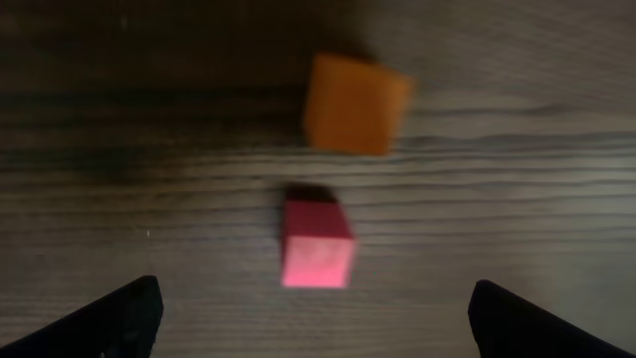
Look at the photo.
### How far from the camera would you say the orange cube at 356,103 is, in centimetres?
The camera is 9.9 centimetres from the orange cube at 356,103.

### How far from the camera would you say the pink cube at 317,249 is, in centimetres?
The camera is 12.4 centimetres from the pink cube at 317,249.

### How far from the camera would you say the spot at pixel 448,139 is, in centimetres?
The camera is 14.1 centimetres from the spot at pixel 448,139.

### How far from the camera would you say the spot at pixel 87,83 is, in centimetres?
The camera is 11.0 centimetres from the spot at pixel 87,83.

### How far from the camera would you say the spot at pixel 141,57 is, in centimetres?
The camera is 10.9 centimetres from the spot at pixel 141,57.

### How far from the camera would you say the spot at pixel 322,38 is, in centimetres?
The camera is 11.4 centimetres from the spot at pixel 322,38.

